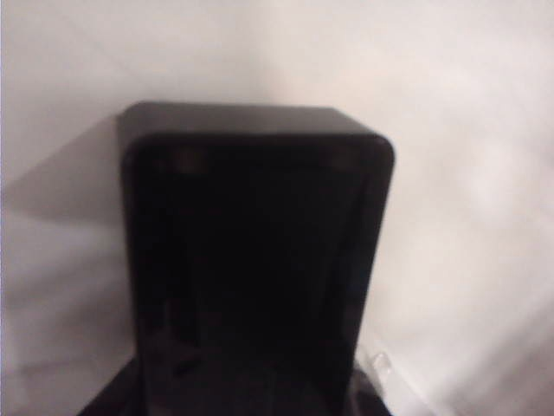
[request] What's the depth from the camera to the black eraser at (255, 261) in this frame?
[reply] 3.0 inches
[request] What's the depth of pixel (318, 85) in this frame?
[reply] 4.2 inches
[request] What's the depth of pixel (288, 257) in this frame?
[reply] 3.1 inches
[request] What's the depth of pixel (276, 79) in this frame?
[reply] 3.9 inches
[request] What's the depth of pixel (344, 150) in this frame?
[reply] 2.9 inches
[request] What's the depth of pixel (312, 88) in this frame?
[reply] 4.2 inches
